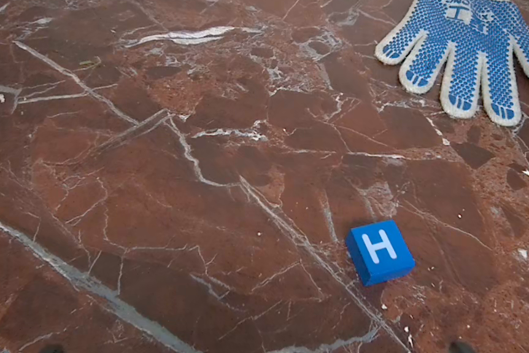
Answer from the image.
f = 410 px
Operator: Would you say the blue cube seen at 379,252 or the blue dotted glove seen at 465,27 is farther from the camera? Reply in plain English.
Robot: Of the blue cube seen at 379,252 and the blue dotted glove seen at 465,27, the more distant from the viewpoint is the blue dotted glove.
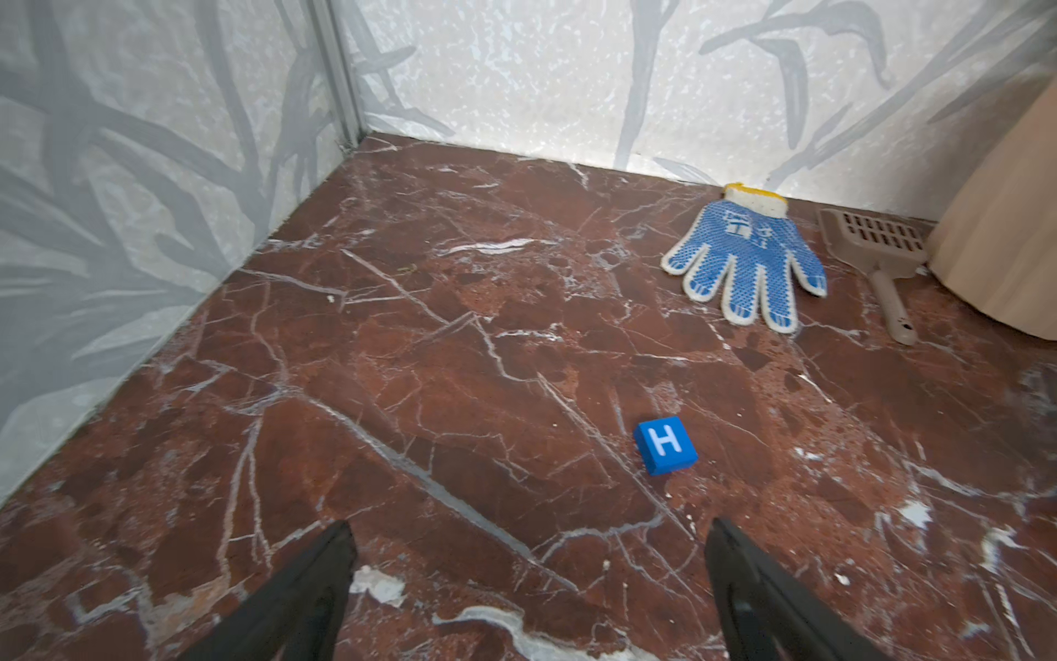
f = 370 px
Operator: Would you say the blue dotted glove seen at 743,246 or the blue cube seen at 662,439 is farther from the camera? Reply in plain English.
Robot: Of the blue dotted glove seen at 743,246 and the blue cube seen at 662,439, the more distant from the viewpoint is the blue dotted glove.
